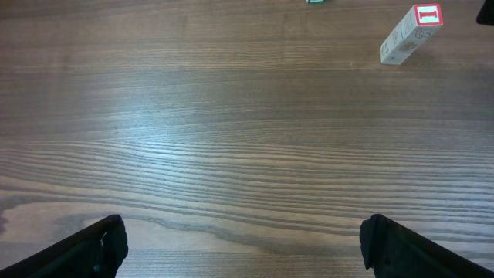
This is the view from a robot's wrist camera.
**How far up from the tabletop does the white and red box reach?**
3.6 inches

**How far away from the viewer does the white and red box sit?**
11.5 inches

